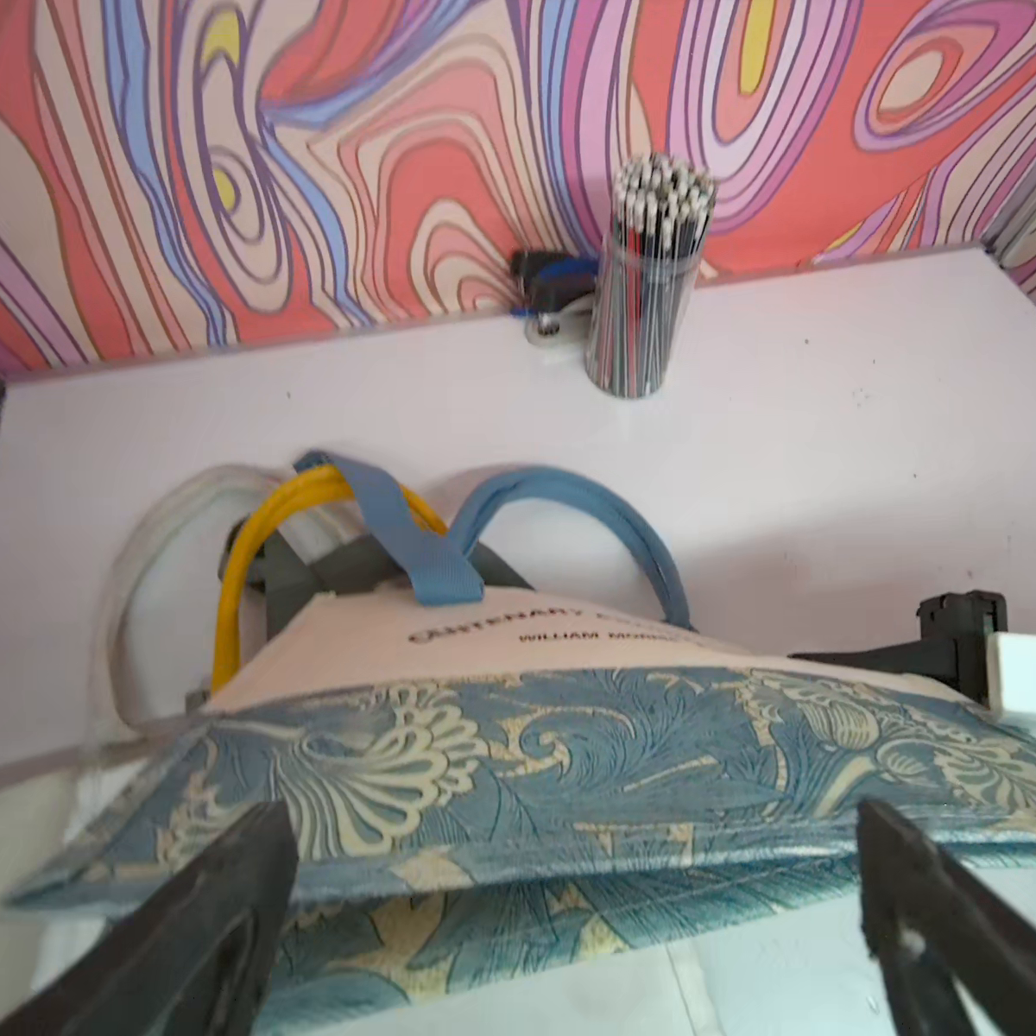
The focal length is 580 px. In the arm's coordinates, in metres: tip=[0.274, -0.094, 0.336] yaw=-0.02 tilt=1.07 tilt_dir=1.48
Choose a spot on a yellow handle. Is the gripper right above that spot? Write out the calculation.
Yellow handle: pixel (317, 487)
Going straight down, the gripper lands at: (507, 905)
Gap right in the picture: about -0.158 m
Gap up in the picture: about 0.250 m
Picture right, in the arm's axes = (cos(yaw), sin(yaw)) = (cos(-0.02), sin(-0.02)) = (1.000, -0.020)
Picture up, in the arm's axes = (-sin(yaw), cos(yaw)) = (0.020, 1.000)
Move = gap right * picture right + gap up * picture up = -0.158 * (1.000, -0.020) + 0.250 * (0.020, 1.000) = (-0.153, 0.253) m
New position = tip + move = (0.274, -0.094) + (-0.153, 0.253) = (0.121, 0.159) m
Distance to move = sqrt((-0.153)^2 + 0.253^2) = 0.296 m
Lined up (within 0.02 m)? 0.296 >= 0.02, so no
